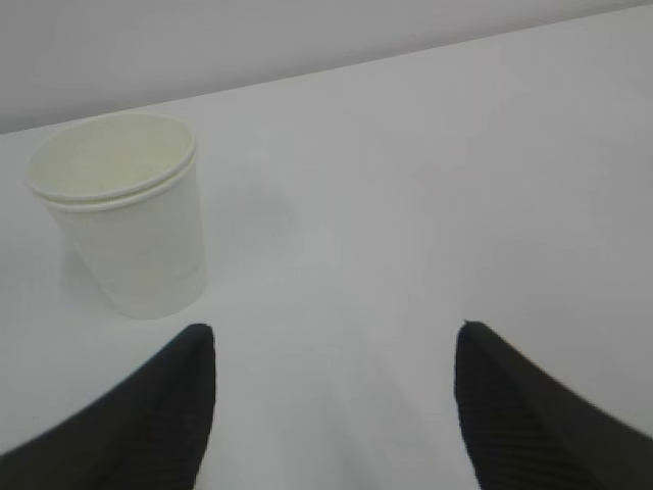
Input: Please report the left/right offset of the paper cup from the gripper.
Output: Left: 11.4 cm
Input: How far should the end effector advance along its axis to be level with the paper cup?
Output: 15.3 cm
